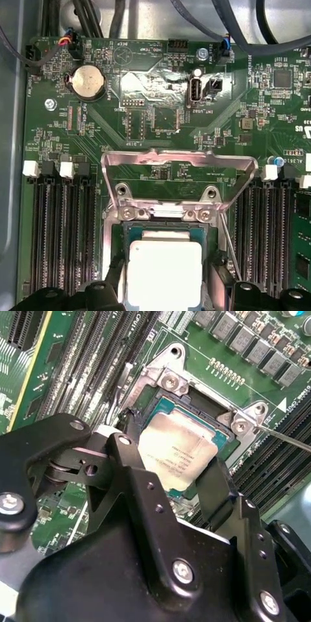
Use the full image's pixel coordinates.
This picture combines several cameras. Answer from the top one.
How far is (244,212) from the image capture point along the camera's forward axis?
0.520 ft

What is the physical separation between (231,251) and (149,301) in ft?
0.18

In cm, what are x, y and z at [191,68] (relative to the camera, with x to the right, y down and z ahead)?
(2.3, -5.6, 16.5)

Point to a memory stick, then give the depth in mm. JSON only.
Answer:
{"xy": [304, 246], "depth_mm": 143}

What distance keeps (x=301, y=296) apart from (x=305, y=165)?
0.09m

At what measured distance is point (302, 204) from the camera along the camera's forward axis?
0.15m

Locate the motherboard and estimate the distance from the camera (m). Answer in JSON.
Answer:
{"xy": [159, 97], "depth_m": 0.164}

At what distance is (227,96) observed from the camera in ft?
0.54

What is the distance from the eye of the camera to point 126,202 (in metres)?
0.15

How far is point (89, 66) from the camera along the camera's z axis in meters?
0.16

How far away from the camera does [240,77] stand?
0.543 ft

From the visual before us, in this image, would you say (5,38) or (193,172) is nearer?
(5,38)

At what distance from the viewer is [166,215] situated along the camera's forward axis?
15.5 centimetres

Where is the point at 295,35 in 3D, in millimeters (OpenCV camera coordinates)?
(99, -85, 181)

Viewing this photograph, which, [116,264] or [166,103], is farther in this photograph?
[166,103]

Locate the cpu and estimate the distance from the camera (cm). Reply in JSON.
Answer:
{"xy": [163, 268], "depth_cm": 14.7}

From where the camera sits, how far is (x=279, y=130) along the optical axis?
16.5 cm

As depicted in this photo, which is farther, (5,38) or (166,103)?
(166,103)

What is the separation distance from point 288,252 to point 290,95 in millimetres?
99

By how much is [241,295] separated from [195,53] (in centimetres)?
13.7
